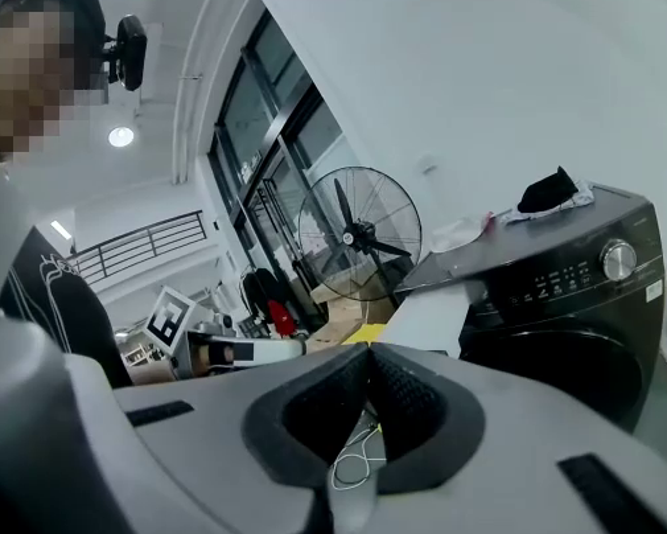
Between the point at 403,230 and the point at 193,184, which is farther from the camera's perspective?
the point at 193,184

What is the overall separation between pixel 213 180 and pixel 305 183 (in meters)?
3.461

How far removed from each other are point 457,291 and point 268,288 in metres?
3.297

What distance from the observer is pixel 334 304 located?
6.036 feet

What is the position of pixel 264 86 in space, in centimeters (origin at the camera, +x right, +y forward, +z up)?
(-106.9, 213.6, 243.9)

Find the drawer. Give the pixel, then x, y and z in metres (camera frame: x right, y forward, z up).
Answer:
(427, 312), at (0.198, 0.394, -0.102)

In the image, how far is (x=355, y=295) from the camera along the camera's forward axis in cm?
153.3

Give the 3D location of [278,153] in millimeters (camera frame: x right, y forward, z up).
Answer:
(-758, 2352, 1430)

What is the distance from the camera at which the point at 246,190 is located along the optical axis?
124.91 inches

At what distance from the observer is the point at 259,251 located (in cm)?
381.6

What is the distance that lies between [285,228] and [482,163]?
8.306 ft

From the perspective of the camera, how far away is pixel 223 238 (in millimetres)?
4303

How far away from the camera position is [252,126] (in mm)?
2725

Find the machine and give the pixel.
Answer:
[565,315]

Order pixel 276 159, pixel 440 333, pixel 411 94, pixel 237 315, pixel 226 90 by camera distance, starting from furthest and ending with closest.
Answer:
pixel 237 315 → pixel 226 90 → pixel 276 159 → pixel 411 94 → pixel 440 333

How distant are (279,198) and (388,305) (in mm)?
2139

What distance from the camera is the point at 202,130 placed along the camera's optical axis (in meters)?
3.449

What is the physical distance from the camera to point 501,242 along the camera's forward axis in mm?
368

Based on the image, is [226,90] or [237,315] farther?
[237,315]
